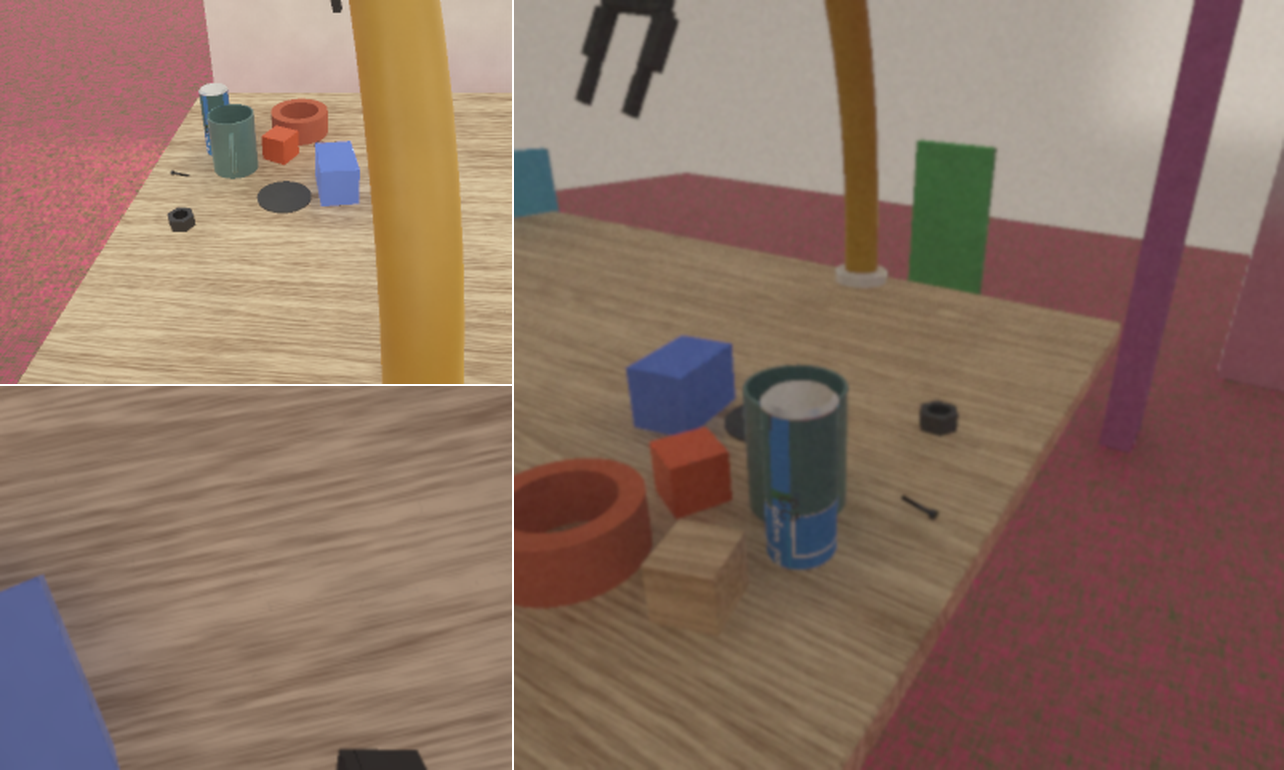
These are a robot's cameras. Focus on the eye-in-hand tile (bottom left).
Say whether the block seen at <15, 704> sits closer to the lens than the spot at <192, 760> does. yes
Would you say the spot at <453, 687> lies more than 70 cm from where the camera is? no
